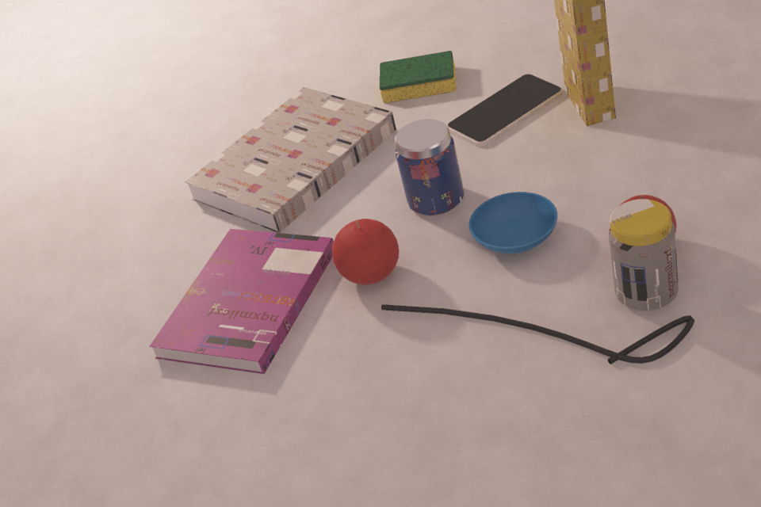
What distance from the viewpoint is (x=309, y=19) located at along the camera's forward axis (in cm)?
195.0

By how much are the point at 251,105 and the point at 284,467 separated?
72.2cm

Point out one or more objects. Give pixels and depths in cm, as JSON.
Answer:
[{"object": "phone", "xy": [504, 109], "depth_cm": 161.6}, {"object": "jar", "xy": [644, 254], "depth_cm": 122.1}]

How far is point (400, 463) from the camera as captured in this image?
3.897ft

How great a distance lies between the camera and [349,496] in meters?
1.169

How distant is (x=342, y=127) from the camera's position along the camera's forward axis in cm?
162.4

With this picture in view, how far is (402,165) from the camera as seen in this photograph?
4.738ft

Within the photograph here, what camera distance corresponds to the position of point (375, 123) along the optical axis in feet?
5.296

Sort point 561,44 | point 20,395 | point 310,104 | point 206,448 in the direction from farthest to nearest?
point 310,104 > point 561,44 > point 20,395 > point 206,448

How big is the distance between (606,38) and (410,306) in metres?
0.433

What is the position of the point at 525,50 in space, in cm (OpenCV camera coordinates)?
(21.2, -29.8, 173.8)

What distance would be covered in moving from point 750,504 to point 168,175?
37.12 inches

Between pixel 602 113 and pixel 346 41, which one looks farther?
pixel 346 41

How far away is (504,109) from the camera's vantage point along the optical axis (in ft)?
5.301

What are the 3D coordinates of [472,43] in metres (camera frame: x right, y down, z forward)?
(0.138, -0.316, 1.783)

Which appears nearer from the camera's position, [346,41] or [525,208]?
[525,208]

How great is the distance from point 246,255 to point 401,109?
0.359 meters

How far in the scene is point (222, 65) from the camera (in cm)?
189.2
